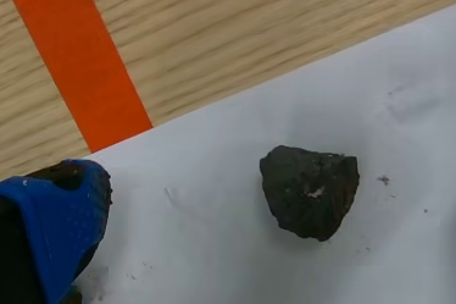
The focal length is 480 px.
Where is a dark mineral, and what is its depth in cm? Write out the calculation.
Pixel: (309, 186)
Edge pixels: (262, 187), (353, 200)
Size in pixels = sqrt((353 - 262)^2 + (200 - 187)^2) = 92 px
Physical size ≈ 2.6 cm
Depth = focal length * physical size / size in pixels = 480 * 2.6 / 92 = 13.6 cm
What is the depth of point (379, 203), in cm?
14.3
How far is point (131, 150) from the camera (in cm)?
14.0
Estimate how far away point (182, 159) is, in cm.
14.0
